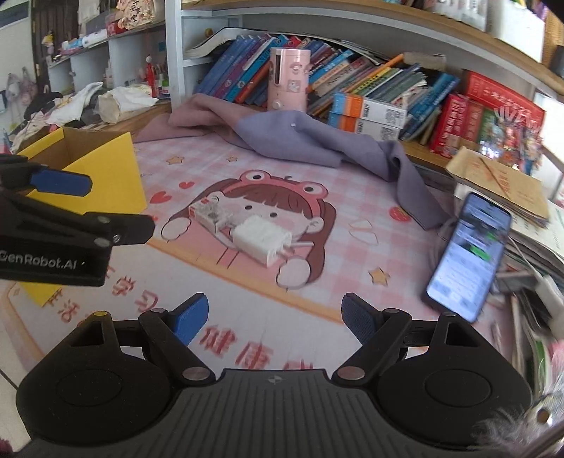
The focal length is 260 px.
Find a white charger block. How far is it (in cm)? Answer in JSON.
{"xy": [259, 237], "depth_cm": 27.7}
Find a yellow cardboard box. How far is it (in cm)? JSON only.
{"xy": [100, 155], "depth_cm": 24.5}
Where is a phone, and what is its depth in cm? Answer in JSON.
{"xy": [463, 277], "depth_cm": 23.4}
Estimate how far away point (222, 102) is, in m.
0.493
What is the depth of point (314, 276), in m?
0.275
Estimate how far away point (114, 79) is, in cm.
72.7
